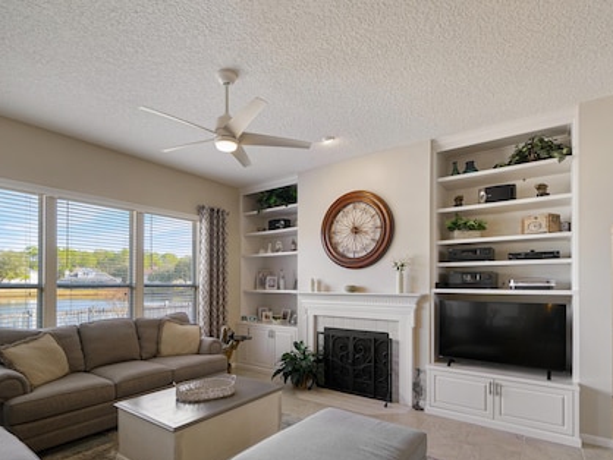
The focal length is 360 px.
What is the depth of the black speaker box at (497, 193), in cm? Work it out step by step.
Endpoints: (479, 196), (516, 191)
Physical size ≈ 37.7 cm
Size in the image = √((516 - 479)² + (196 - 191)²) = 37 px
Depth = focal length × physical size / size in the image = 360 × 37.7 / 37 = 366.8 cm
